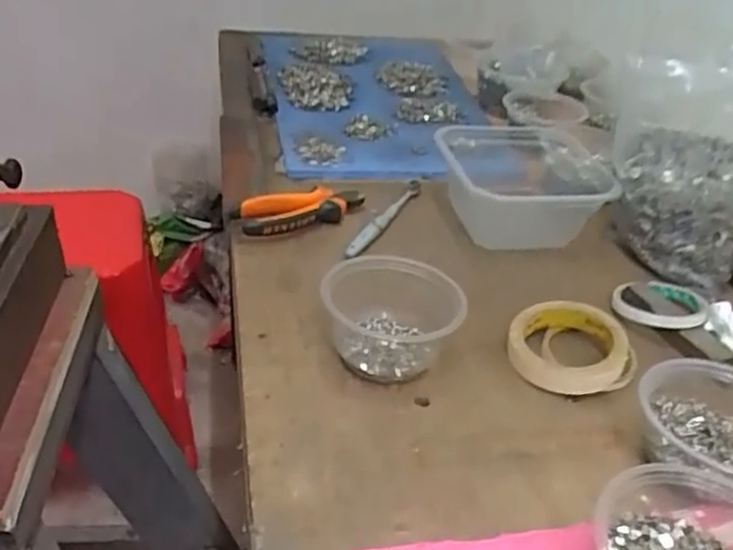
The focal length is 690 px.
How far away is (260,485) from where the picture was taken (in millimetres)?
466

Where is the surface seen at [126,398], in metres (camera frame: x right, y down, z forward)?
(-0.273, 0.142, 0.792)

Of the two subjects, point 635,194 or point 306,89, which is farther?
point 306,89

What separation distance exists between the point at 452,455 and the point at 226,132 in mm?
579

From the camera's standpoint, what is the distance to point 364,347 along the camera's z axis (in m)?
0.566

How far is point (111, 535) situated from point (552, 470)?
77.1cm

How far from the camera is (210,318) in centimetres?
162.8

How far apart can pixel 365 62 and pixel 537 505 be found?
2.872 feet

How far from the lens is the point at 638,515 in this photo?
42.3 cm

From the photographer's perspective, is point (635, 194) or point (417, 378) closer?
point (417, 378)

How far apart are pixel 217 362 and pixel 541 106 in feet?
3.016

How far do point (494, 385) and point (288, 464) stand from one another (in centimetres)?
19.2

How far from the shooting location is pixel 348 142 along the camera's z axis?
886 mm

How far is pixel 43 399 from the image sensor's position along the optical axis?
1.856 ft

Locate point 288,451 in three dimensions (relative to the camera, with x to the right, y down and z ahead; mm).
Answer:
(-55, 125, 487)

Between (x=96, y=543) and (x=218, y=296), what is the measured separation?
0.752 metres

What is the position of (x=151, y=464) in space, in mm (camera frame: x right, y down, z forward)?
(-262, 231, 839)

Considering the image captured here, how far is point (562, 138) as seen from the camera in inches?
35.44

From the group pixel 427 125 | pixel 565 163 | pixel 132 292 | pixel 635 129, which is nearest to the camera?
pixel 635 129

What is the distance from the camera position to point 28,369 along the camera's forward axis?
57.6cm

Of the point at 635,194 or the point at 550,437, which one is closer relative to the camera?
the point at 550,437

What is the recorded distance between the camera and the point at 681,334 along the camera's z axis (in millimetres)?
624

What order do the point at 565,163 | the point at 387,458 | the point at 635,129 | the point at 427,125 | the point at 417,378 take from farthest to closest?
1. the point at 427,125
2. the point at 565,163
3. the point at 635,129
4. the point at 417,378
5. the point at 387,458
